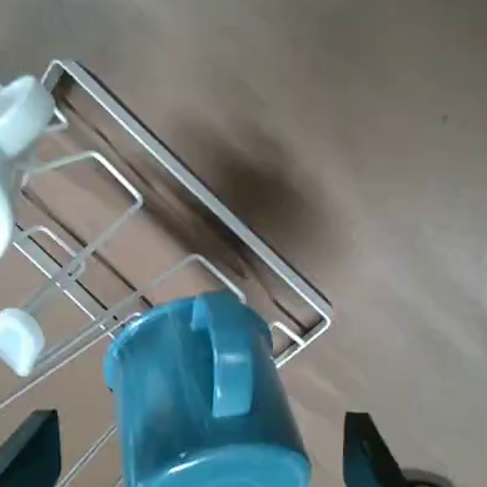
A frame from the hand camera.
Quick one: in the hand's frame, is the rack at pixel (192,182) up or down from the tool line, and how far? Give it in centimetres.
8.1 centimeters up.
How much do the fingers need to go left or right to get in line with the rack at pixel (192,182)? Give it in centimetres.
1.8 centimeters left.
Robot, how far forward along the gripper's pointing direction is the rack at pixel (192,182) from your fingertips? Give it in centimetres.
Approx. 15.7 centimeters.
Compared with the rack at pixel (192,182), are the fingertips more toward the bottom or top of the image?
Bottom.
